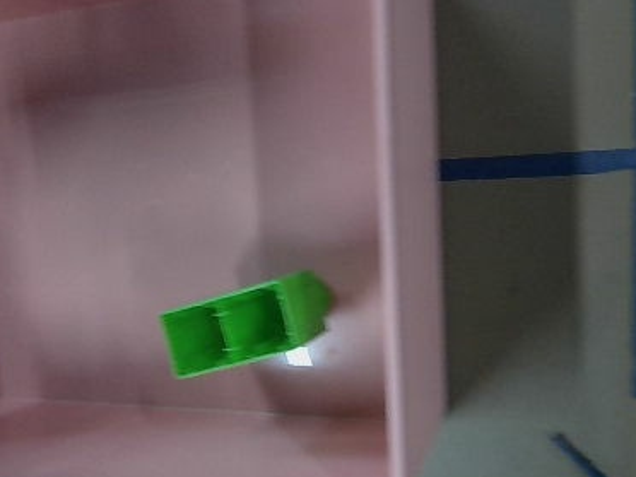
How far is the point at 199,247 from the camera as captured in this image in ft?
1.36

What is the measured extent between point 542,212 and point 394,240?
0.11 meters

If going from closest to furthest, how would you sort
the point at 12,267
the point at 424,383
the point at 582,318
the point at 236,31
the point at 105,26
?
1. the point at 424,383
2. the point at 582,318
3. the point at 236,31
4. the point at 105,26
5. the point at 12,267

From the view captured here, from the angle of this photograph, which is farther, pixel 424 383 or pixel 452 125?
pixel 452 125

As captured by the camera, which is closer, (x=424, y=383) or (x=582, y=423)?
(x=424, y=383)

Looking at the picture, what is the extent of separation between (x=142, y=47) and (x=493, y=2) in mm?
182

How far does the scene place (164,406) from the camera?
435mm

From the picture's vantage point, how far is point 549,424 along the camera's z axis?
0.36 m

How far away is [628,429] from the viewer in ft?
1.14

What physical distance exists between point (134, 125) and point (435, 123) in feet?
0.54

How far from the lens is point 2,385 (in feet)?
1.56

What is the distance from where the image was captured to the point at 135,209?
0.43 m

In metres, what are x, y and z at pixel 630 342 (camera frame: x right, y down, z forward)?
(0.134, 0.045, 0.343)

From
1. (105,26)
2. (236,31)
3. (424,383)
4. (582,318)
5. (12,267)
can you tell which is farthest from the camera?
(12,267)

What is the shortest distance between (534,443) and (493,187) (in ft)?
0.39

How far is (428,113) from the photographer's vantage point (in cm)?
34.3

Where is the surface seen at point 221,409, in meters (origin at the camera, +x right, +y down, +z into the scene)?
(-0.051, 0.090, 0.421)

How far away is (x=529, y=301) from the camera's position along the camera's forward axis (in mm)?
357

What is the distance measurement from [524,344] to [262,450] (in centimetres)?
12.8

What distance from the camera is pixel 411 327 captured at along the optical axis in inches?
11.83

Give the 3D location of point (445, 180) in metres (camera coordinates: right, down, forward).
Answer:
(0.059, -0.027, 0.366)

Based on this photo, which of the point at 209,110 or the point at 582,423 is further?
the point at 209,110

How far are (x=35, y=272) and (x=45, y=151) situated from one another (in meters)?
0.07
